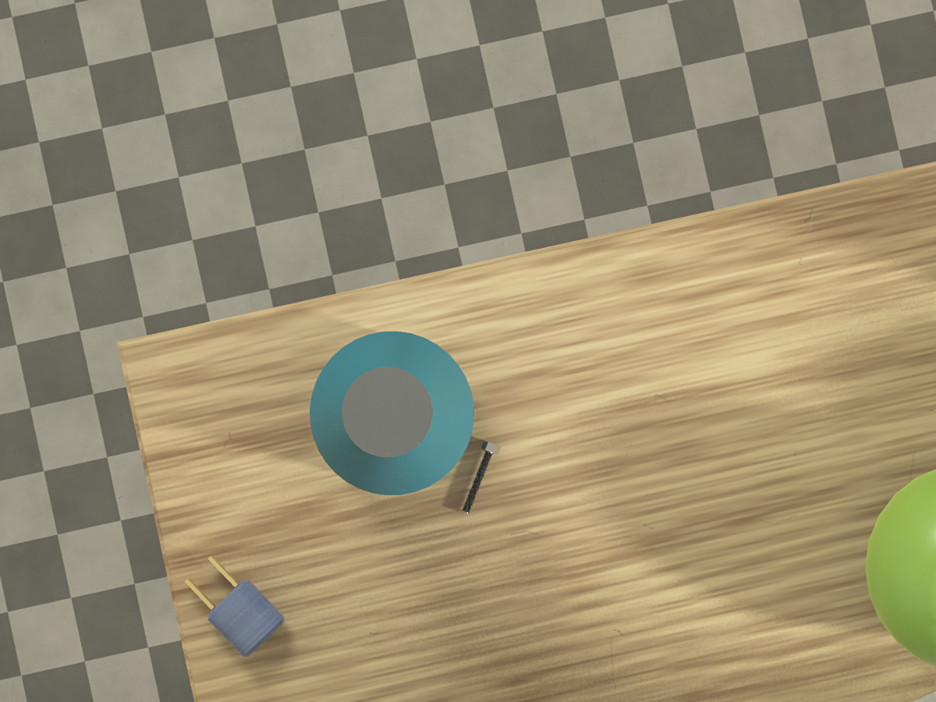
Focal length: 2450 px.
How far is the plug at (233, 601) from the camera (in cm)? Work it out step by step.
Physical size ~ 2.2 cm
Opposite edges: (211, 623), (252, 584)
Apparent size = sqrt((252 - 211)**2 + (623 - 584)**2) = 57 px
Distance from the camera = focal length * physical size / apparent size = 2450 * 2.2 / 57 = 94.6 cm
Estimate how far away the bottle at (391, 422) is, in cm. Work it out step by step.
Physical size ~ 5.7 cm
Opposite edges: (391, 331), (391, 494)
Apparent size = 494 - 331 = 163 px
Distance from the camera = focal length * physical size / apparent size = 2450 * 5.7 / 163 = 85.7 cm
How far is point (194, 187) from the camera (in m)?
1.854
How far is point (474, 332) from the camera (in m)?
0.971
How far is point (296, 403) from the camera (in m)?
0.970
